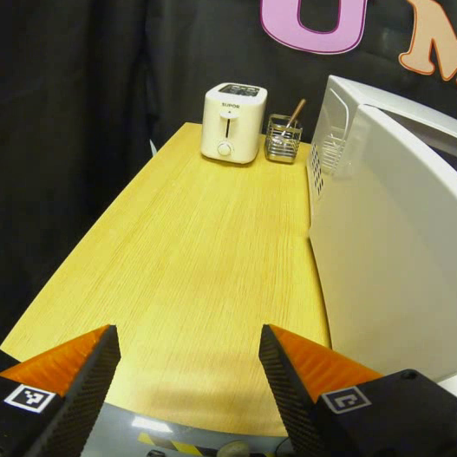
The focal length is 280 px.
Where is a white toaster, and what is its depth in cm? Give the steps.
Position in the image: (229, 131)
Edge pixels: (203, 117), (260, 126)
Size in pixels = √((260 - 203)² + (126 - 117)²) = 58 px
Actual size ≈ 12.2 cm
Depth = focal length × actual size / size in pixels = 280 × 12.2 / 58 = 58.9 cm
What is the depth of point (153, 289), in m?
0.337
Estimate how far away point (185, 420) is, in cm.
20.4
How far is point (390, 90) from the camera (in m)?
0.543
